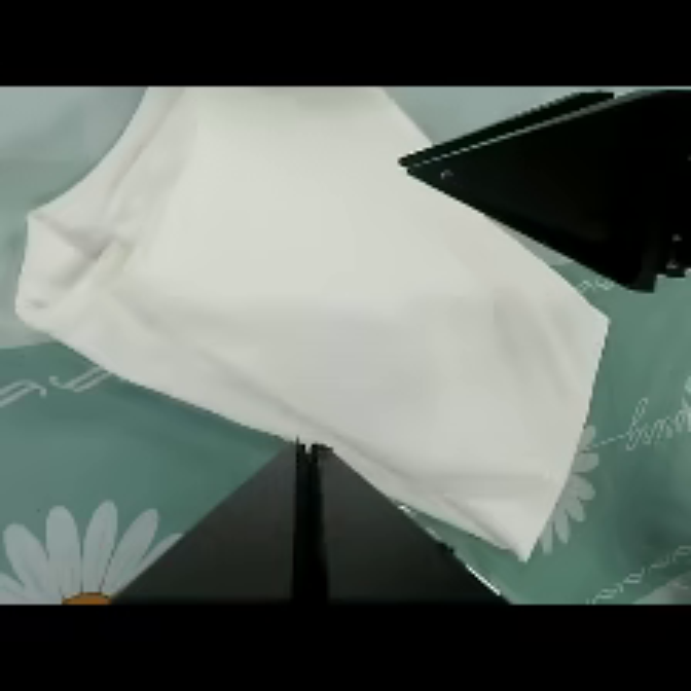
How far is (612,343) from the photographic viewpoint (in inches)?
20.94

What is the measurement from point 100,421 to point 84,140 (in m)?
0.12

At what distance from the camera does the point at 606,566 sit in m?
0.53

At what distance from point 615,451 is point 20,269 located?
16.55 inches

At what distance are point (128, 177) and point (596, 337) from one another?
333 millimetres

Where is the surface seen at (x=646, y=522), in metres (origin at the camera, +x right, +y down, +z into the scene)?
(0.244, 0.125, 0.558)

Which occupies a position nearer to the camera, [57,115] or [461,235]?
[57,115]

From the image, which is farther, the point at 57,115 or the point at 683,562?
the point at 683,562

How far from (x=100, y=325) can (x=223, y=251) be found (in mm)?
70

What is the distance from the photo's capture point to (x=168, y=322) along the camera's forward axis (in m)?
0.34

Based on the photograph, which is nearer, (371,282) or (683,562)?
(371,282)

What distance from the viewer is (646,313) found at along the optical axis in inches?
21.77

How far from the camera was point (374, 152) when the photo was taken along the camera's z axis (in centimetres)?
40.9

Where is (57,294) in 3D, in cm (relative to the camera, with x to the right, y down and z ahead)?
(-11.3, -2.7, 31.7)

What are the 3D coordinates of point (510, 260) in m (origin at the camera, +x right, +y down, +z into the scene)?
(0.119, -0.061, 0.468)

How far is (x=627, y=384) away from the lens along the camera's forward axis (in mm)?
542

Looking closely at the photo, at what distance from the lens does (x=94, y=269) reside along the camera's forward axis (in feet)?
1.07

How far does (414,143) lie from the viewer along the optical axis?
0.42 m

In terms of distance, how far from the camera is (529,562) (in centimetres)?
48.7

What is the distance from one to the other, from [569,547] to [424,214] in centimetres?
25.3

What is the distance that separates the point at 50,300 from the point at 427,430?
221 mm
